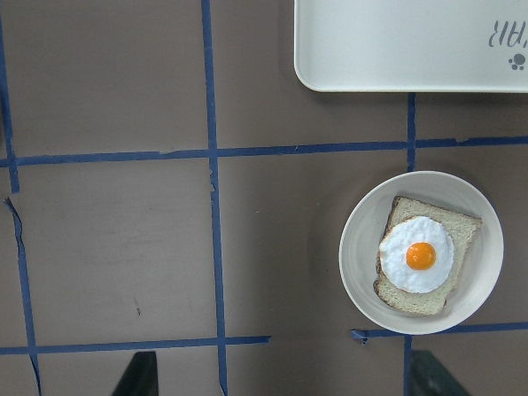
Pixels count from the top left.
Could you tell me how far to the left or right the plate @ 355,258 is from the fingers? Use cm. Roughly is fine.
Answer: right 12
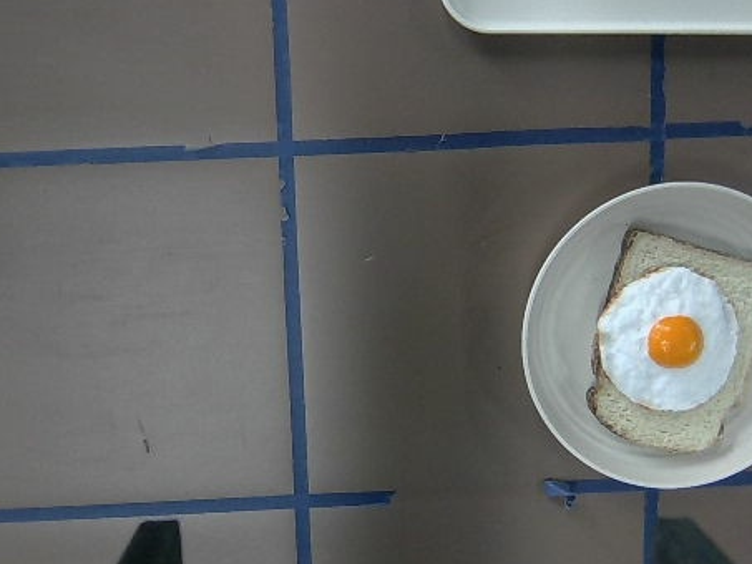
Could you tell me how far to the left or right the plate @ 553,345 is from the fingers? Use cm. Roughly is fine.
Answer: right 12
